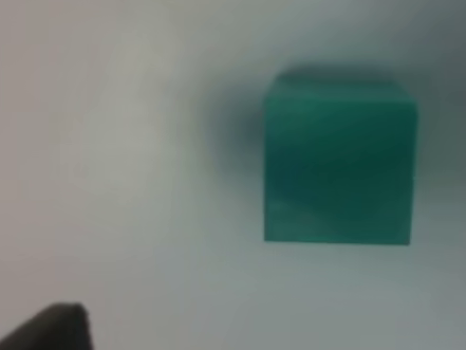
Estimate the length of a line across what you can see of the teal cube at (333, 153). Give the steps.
Real size ≈ 4.2 cm
Endpoints: (263, 152), (416, 156)
Apparent size = √((416 − 263)² + (156 − 152)²) = 153 px
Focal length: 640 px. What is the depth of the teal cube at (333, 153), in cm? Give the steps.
Distance = focal length × real size / apparent size = 640 × 4.2 / 153 = 17.6 cm
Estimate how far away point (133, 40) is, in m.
0.21
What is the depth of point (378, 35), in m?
0.21
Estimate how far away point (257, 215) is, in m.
0.22
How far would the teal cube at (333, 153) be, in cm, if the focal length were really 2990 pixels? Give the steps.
Distance = focal length × real size / apparent size = 2990 × 4.2 / 153 = 82.1 cm
